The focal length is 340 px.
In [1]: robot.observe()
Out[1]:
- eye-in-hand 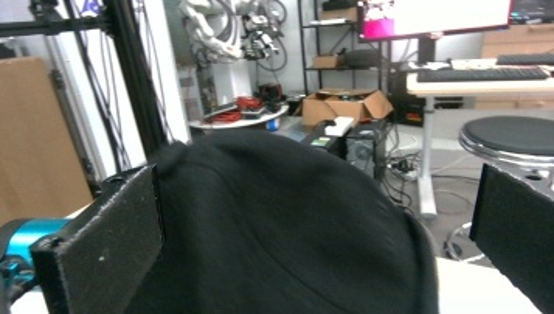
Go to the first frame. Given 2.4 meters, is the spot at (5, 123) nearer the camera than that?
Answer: Yes.
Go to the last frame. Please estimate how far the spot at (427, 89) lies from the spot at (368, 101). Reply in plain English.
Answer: Estimated: 1.3 meters.
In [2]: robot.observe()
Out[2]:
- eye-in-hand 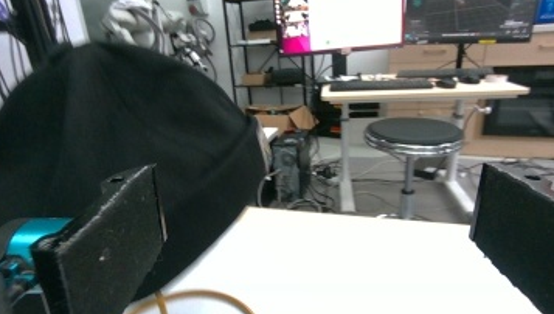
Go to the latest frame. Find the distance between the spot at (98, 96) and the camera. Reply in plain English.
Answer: 0.2 meters, roughly.
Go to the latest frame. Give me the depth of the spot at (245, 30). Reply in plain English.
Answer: That's 3.4 meters.
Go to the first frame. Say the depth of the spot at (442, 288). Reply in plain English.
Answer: 0.4 meters.
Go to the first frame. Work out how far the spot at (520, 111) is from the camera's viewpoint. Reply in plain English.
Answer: 2.1 meters or so.
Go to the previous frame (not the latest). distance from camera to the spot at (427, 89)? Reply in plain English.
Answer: That's 1.3 meters.
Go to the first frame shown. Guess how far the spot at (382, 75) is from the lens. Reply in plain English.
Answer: About 2.9 meters from the camera.
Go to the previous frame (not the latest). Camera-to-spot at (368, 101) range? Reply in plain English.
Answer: It's 2.5 meters away.
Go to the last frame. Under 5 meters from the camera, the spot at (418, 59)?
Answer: Yes.
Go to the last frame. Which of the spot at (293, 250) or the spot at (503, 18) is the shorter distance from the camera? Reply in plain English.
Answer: the spot at (293, 250)
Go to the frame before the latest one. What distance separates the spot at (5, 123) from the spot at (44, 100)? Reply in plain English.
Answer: roughly 0.2 meters
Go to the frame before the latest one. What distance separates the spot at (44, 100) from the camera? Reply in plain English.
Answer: Close to 1.8 meters.
